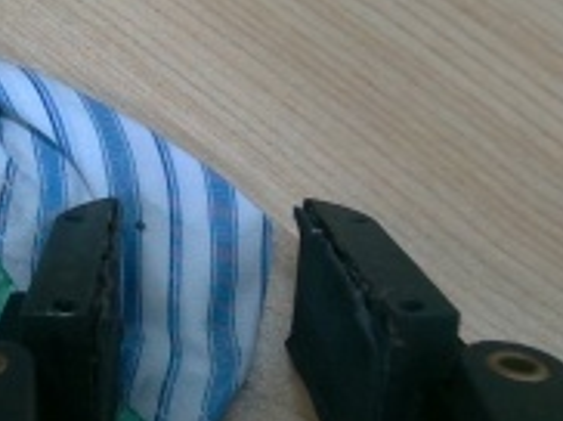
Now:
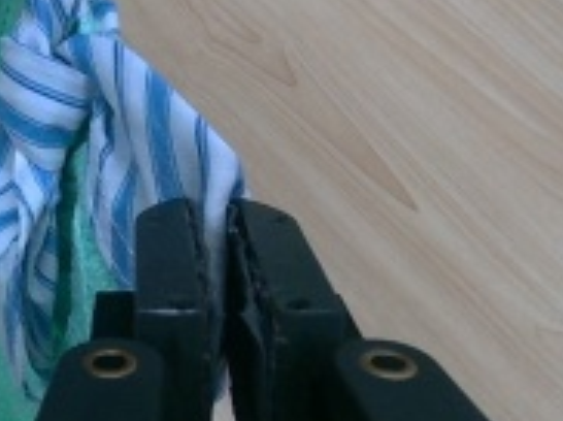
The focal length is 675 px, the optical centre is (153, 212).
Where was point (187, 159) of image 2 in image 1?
moved
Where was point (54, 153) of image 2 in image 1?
moved
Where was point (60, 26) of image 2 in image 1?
moved
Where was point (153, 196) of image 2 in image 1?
moved
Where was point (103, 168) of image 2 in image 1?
moved
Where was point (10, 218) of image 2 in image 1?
moved
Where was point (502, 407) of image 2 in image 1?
out of view
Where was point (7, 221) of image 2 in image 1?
moved
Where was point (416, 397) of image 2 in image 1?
on the gripper
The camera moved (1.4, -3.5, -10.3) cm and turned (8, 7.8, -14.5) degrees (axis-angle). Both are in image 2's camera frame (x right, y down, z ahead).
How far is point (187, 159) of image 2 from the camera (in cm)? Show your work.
In image 1: it moved, so can't triangulate
Depth by eye ≈ 8.9 cm
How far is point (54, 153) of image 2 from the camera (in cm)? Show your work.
In image 1: it moved, so can't triangulate
Depth by eye ≈ 10.7 cm
